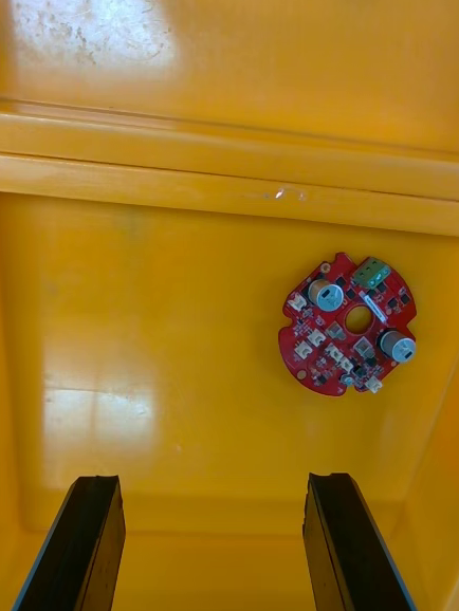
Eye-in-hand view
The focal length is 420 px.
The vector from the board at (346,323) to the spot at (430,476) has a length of 5.7 in.
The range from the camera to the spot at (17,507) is 12.1 in.
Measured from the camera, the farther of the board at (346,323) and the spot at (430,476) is the spot at (430,476).
